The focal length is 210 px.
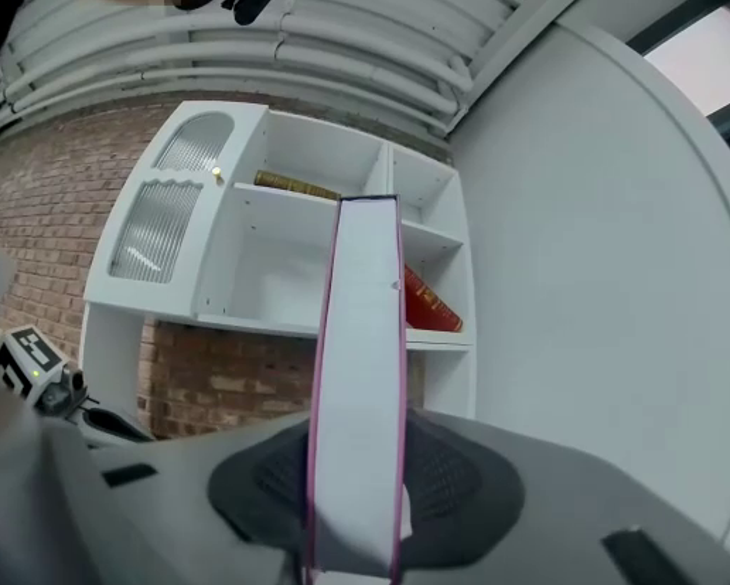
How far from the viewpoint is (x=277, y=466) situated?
0.06 metres

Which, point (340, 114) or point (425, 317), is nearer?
point (425, 317)

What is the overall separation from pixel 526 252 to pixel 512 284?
142mm

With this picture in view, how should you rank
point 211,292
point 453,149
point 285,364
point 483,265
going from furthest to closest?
point 453,149
point 483,265
point 285,364
point 211,292

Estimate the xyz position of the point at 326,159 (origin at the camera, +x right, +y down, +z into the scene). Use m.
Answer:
(-0.143, -0.490, 0.719)

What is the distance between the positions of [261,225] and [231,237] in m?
0.11

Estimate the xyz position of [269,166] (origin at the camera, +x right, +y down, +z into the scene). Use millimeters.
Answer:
(-366, -487, 727)

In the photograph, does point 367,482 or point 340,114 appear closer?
point 367,482

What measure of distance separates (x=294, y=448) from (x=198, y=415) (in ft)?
2.52

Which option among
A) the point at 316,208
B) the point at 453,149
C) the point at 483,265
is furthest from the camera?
the point at 453,149

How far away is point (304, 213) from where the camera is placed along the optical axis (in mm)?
556

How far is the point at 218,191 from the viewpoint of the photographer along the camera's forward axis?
41.4cm

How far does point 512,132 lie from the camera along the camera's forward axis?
31.84 inches

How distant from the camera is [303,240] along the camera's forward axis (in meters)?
0.70

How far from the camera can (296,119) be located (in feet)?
1.85

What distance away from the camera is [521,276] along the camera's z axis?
75.8 cm

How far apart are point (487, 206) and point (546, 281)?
0.51 m

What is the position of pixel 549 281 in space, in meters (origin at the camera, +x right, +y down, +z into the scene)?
(0.677, -0.051, 0.639)

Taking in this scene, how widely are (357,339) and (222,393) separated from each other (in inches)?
29.08

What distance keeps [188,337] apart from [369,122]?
1406 millimetres

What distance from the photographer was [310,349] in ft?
2.33

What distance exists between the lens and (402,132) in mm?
1174

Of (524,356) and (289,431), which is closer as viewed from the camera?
(289,431)
